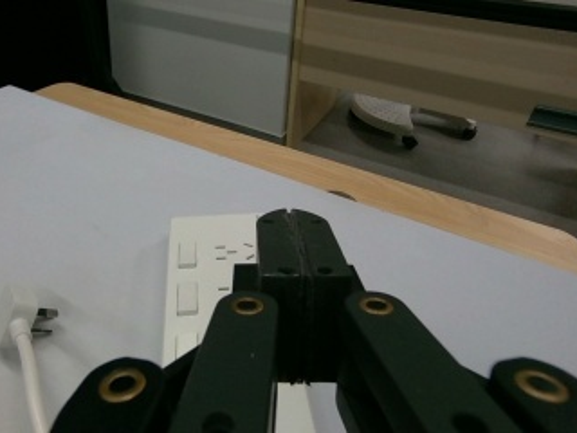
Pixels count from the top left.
The surface at (518, 49) or the surface at (210, 244), farther from camera?

The surface at (518, 49) is the more distant one.

The surface at (549, 141) — depth? No need to be exact.

7 ft.

At what distance from the camera does the surface at (247, 29) appear? No need to be exact.

Close to 5 ft.

Say which is nearer to the lens: the surface at (343, 36) or the surface at (208, 119).

The surface at (343, 36), I think.

How far apart are the surface at (210, 244) and the surface at (208, 119) in real space, point to point? No need to be exact.

Approximately 5 ft.

